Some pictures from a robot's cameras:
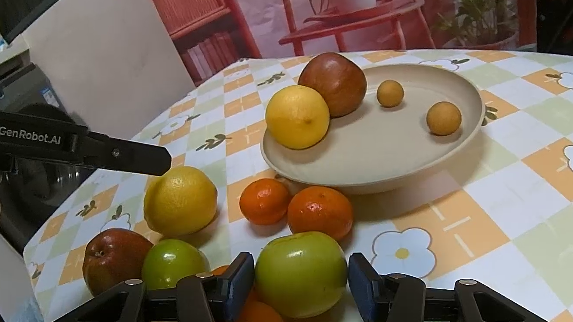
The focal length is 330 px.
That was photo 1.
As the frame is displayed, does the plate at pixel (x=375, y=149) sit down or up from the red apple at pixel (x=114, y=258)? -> Up.
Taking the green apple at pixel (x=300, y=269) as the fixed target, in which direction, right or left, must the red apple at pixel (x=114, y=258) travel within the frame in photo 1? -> Right.
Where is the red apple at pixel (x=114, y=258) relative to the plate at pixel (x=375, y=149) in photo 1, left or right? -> Left.
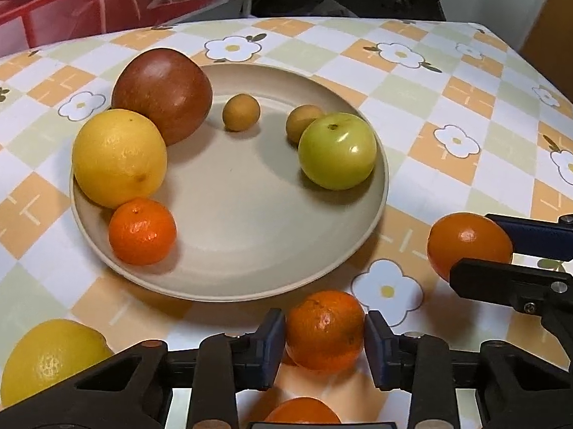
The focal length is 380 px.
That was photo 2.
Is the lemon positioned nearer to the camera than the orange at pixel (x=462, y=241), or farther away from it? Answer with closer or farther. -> Closer.
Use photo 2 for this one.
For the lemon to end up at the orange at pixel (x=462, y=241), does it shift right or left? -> Right.
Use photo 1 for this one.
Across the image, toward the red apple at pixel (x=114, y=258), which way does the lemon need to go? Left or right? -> Left.
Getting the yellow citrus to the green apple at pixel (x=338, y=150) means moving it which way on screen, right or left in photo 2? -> Right.
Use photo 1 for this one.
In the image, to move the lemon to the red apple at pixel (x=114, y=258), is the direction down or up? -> Down.
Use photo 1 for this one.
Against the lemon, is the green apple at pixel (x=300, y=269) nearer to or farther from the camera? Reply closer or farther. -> Closer.
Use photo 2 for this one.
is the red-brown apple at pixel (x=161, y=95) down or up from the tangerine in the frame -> Up.
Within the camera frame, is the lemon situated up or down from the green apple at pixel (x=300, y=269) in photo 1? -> Up.
